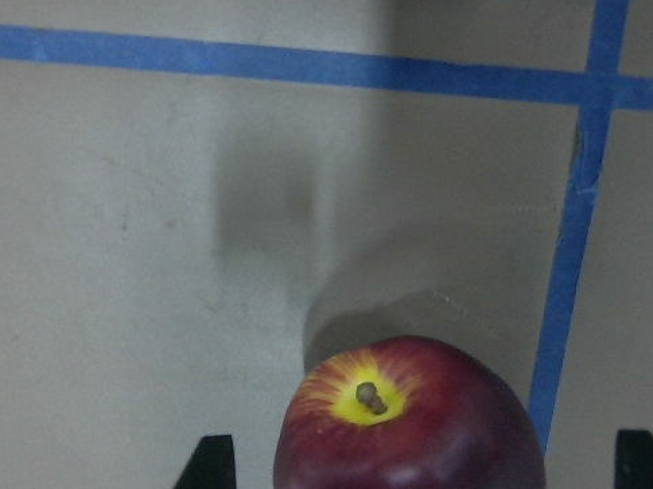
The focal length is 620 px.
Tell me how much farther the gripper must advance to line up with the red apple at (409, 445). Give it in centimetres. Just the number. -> 0.6
